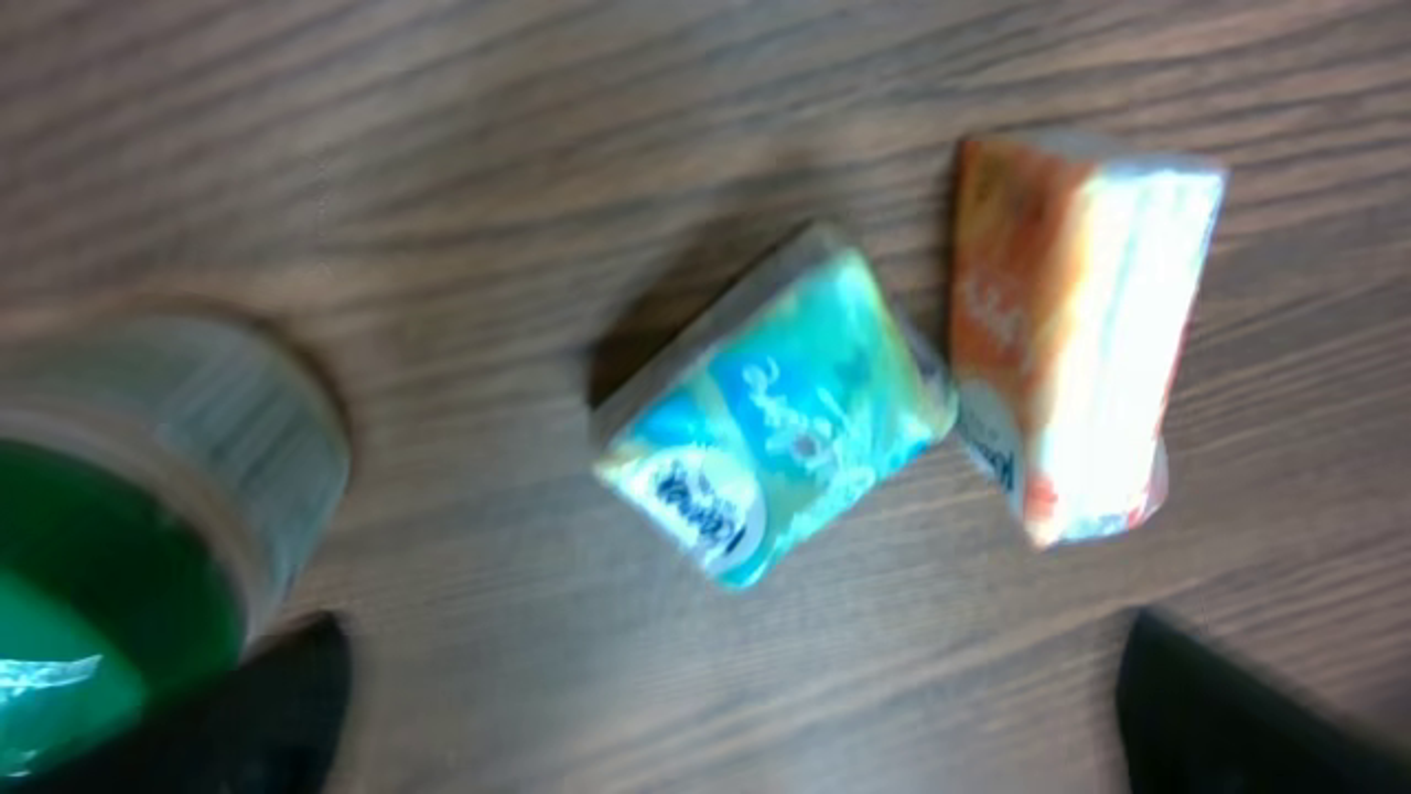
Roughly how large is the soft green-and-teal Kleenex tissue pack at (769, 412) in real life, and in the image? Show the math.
Real span ≈ 6.8 cm
Edge pixels: (642, 510), (894, 317)
Span in pixels = √((894 - 642)² + (510 - 317)²) = 317 px
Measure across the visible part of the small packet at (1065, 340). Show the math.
Real span ≈ 4.8 cm
Edge pixels: (951, 318), (1174, 361)
Span in pixels = √((1174 - 951)² + (361 - 318)²) = 227 px
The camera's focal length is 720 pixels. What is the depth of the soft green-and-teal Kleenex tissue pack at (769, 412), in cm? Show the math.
Distance = focal length · real span / span in pixels = 720 · 6.8 / 317 = 15.4 cm
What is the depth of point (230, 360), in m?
0.146
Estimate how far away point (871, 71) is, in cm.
15.2
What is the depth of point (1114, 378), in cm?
13.0
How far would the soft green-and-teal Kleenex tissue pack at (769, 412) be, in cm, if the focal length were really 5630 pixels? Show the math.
Distance = focal length · real span / span in pixels = 5630 · 6.8 / 317 = 120.8 cm
